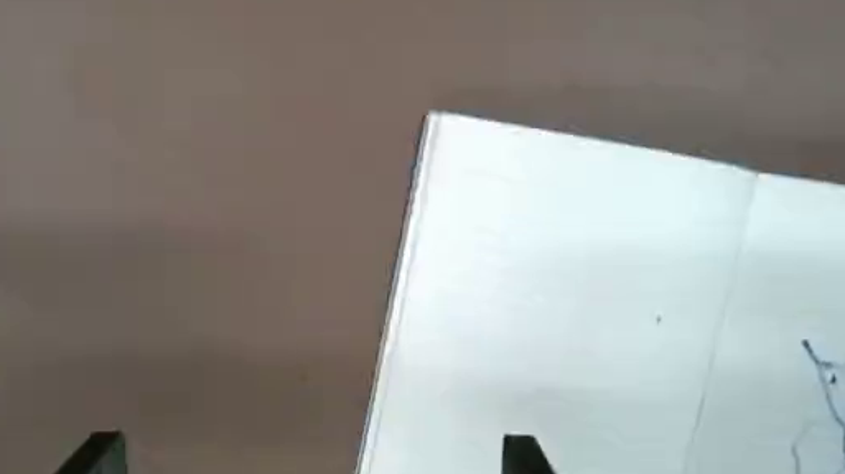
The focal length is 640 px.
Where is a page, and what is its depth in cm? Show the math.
Pixel: (567, 267)
Opposite edges: (386, 330), (700, 397)
Size in pixels = √((700 − 386)² + (397 − 330)²) = 321 px
Actual size ≈ 14.6 cm
Depth = focal length × actual size ÷ size in pixels = 640 × 14.6 ÷ 321 = 29.1 cm
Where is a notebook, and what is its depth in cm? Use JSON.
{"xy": [658, 313], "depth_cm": 28.7}
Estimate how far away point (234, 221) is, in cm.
29.8
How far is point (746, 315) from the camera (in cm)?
28.4
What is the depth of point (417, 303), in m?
0.294
